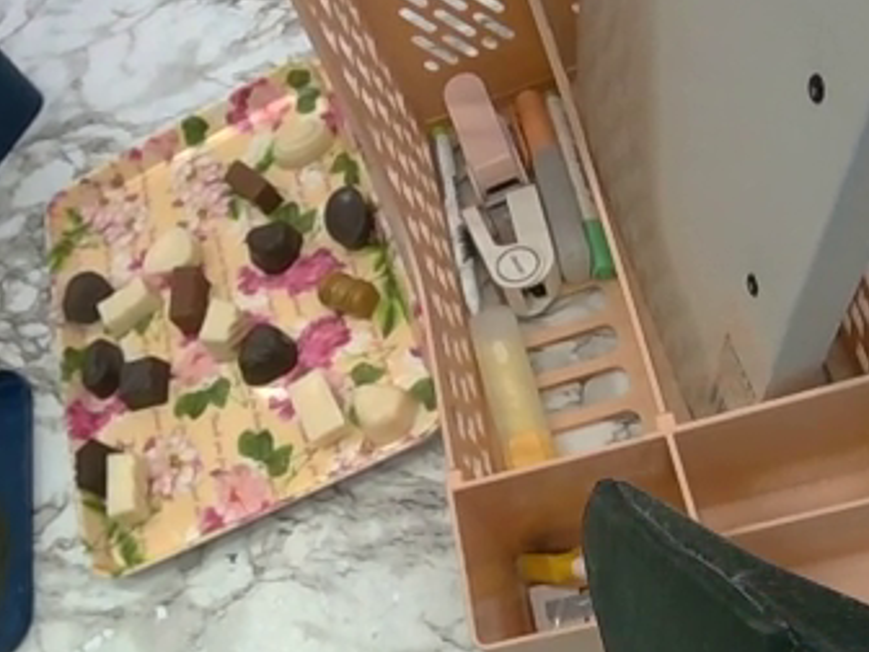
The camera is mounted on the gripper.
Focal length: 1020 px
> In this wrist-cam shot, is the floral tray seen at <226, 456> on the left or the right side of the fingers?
It's left for the floral tray seen at <226, 456>.
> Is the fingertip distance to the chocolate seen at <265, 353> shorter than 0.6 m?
Yes.
